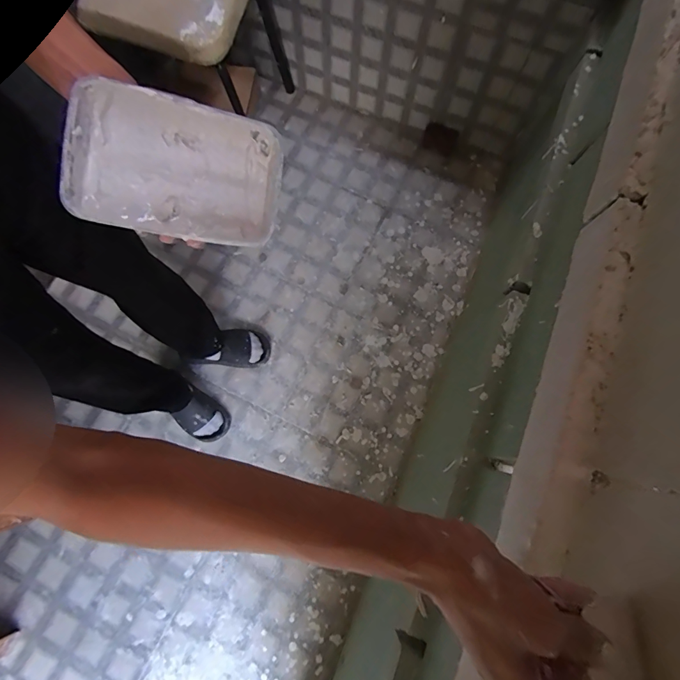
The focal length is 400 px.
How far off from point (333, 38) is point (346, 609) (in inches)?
65.89

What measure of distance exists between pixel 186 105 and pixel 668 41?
0.64m

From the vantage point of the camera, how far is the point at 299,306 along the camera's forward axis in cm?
131.2

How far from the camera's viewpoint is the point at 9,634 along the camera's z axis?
103.9 cm

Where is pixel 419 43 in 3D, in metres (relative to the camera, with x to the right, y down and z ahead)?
(0.231, -0.861, 1.155)

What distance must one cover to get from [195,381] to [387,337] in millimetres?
620

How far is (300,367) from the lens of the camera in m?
1.27

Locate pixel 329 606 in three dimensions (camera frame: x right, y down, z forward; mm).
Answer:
(-29, 738, 1103)

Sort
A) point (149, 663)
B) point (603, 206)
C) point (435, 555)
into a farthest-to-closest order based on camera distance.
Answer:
point (149, 663) → point (603, 206) → point (435, 555)

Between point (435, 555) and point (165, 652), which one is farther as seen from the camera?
point (165, 652)

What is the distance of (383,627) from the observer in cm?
102.8

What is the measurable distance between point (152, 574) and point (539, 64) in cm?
177.5

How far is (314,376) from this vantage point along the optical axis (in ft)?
4.14

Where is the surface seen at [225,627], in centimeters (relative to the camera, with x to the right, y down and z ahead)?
(-31.2, 78.5, 108.7)

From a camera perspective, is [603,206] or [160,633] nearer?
[603,206]

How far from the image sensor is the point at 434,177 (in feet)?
4.63

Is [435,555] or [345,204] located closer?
[435,555]

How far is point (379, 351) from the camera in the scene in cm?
127.9

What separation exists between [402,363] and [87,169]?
1.05m

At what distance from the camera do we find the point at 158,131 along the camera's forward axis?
0.36 meters

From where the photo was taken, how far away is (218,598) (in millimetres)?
1106

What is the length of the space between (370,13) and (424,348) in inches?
38.31

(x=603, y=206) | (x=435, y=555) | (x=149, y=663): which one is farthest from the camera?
(x=149, y=663)
